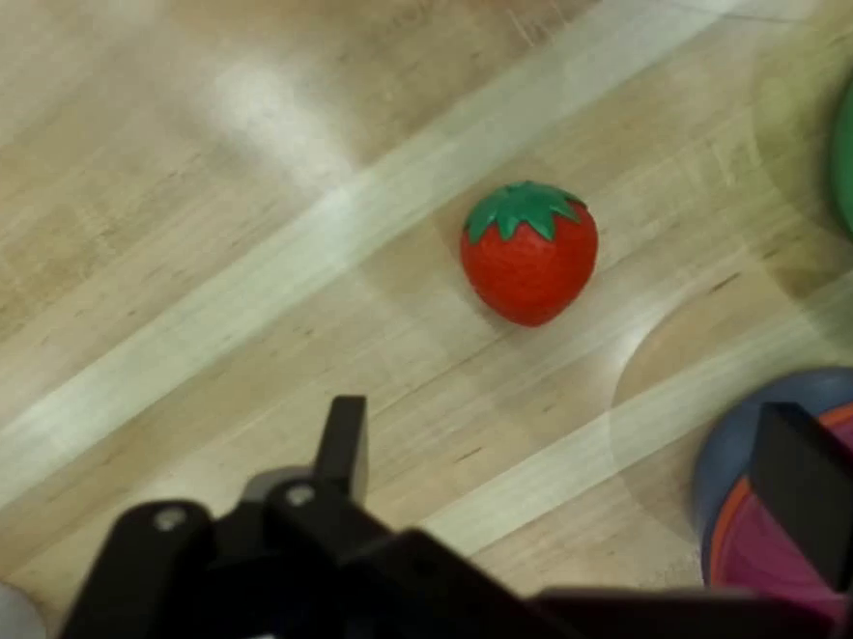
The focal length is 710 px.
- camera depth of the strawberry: 219 mm.
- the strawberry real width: 44 mm.
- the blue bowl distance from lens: 269 mm.
